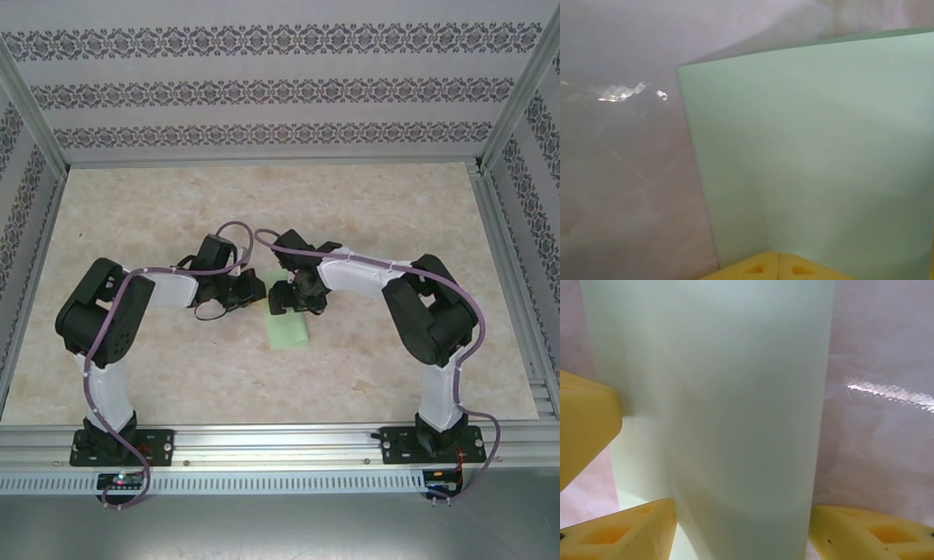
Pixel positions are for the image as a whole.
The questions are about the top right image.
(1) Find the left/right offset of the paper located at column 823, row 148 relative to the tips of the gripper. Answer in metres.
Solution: Right: 0.011 metres
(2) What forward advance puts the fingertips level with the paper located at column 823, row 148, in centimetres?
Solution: 0.6 centimetres
